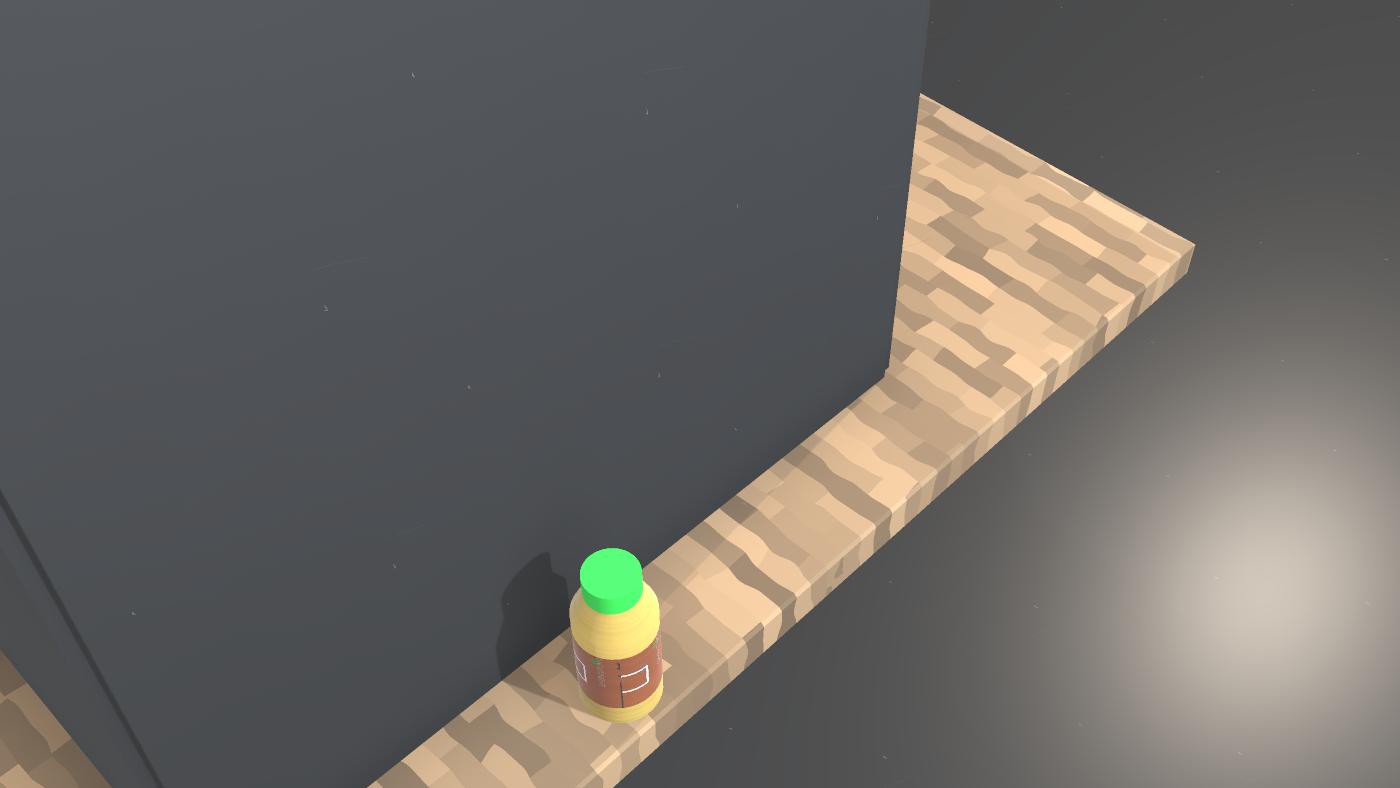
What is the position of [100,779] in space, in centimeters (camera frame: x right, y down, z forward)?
(-30.5, 19.6, 80.6)

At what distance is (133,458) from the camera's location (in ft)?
1.84

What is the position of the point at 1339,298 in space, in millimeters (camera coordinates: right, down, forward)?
(845, -126, 2090)

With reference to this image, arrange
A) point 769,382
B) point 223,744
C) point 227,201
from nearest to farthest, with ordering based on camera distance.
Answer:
point 227,201
point 223,744
point 769,382

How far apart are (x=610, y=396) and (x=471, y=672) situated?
167mm

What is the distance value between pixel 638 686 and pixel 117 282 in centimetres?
37.7

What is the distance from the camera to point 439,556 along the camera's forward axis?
2.410 ft

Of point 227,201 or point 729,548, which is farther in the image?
point 729,548

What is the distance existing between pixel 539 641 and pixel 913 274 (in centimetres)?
36.7

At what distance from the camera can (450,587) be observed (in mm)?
756

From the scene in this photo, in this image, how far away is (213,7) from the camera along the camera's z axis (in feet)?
1.58

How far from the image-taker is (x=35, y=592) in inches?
22.31

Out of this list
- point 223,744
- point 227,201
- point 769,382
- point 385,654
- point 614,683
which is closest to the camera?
point 227,201

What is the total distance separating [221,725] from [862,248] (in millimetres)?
416

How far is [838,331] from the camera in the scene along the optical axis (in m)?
0.91

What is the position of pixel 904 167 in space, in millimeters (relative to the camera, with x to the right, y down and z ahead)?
(111, -122, 855)

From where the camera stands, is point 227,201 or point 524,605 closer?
point 227,201

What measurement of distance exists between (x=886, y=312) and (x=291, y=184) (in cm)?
46.6

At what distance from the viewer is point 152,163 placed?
49.8cm

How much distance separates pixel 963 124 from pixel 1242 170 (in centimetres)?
126.6

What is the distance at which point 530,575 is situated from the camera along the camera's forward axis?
2.637 feet

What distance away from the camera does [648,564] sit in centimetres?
89.1

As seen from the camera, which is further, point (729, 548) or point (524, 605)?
point (729, 548)
